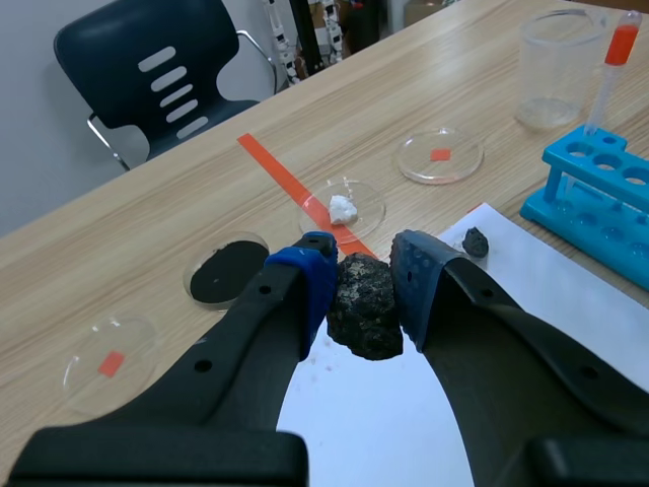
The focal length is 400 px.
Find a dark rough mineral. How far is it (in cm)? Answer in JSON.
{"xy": [361, 317], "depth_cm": 13.6}
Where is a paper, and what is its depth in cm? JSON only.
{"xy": [375, 421], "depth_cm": 27.1}
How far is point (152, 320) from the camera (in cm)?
37.4
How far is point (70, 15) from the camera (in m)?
0.87
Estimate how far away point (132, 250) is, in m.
0.45
